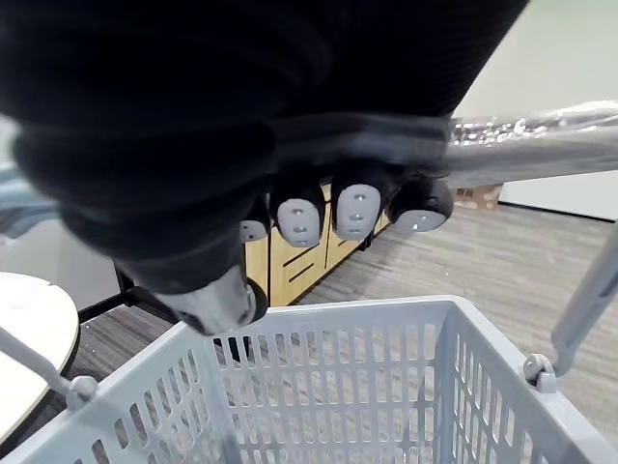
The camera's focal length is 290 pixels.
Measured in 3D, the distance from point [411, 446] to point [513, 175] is 30 cm.
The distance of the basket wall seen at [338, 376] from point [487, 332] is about 14 cm.
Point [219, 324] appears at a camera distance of 10 cm.
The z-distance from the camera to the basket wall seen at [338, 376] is 28 cm.
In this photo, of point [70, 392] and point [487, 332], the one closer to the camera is point [70, 392].
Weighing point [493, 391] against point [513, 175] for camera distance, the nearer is point [513, 175].
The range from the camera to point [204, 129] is 5 cm.
